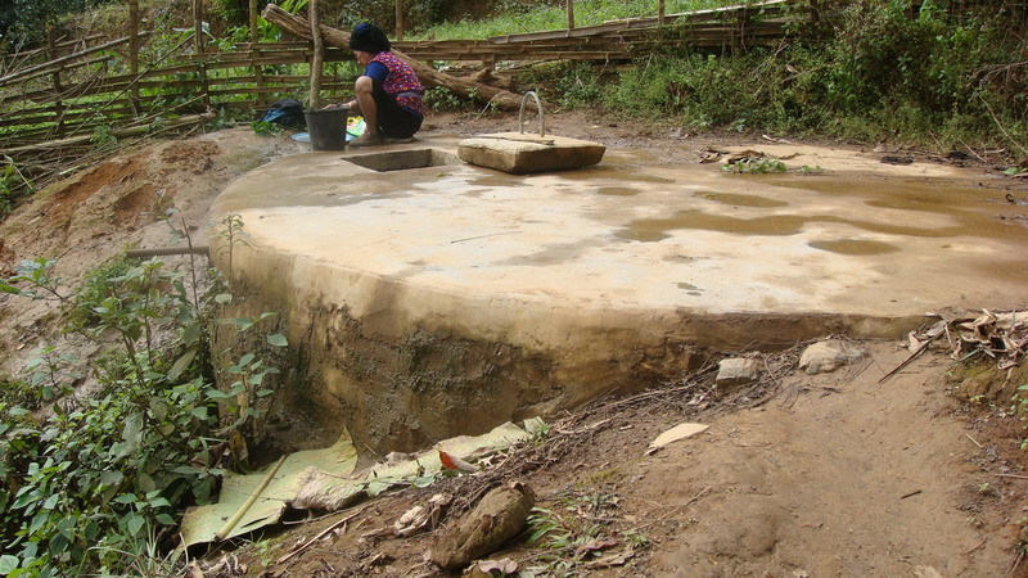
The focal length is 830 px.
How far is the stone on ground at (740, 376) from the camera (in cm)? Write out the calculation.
Opposite edges: (715, 375), (758, 375)
True size ≈ 13.4 cm
Size in the image = 758 − 715 = 43 px
Depth = focal length × true size / size in the image = 830 × 13.4 / 43 = 258.7 cm
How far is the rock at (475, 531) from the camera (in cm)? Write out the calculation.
Opposite edges: (437, 567), (532, 488)
True size ≈ 30.1 cm
Size in the image = √((532 − 437)² + (567 − 488)²) = 124 px
Depth = focal length × true size / size in the image = 830 × 30.1 / 124 = 201.5 cm
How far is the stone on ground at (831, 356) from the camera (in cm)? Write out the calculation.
Opposite edges: (797, 366), (865, 350)
True size ≈ 21.0 cm
Size in the image = √((865 − 797)² + (366 − 350)²) = 70 px
Depth = focal length × true size / size in the image = 830 × 21.0 / 70 = 249.0 cm
